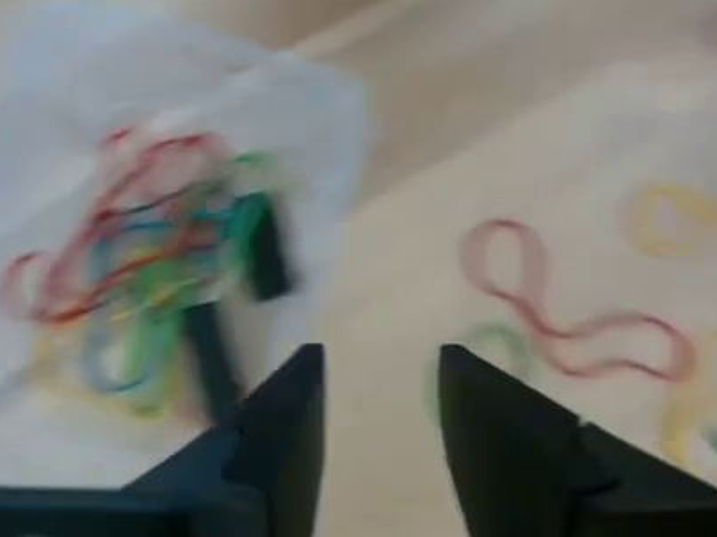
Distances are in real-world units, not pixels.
Straight-line distance, pixel 666,306 to pixel 214,331: twenty-five centimetres.
Along the camera's viewing axis, pixel 497,221 is thirty-two centimetres out.
Of pixel 666,306 and pixel 214,331, the shallower in depth is pixel 214,331.
From pixel 9,379 to pixel 47,82 it is fifteen centimetres.
In this image, the depth of pixel 47,82 is roughly twenty-eight centimetres.
Between pixel 435,212 and pixel 155,486, the greater distance from the camera belongs to pixel 435,212.
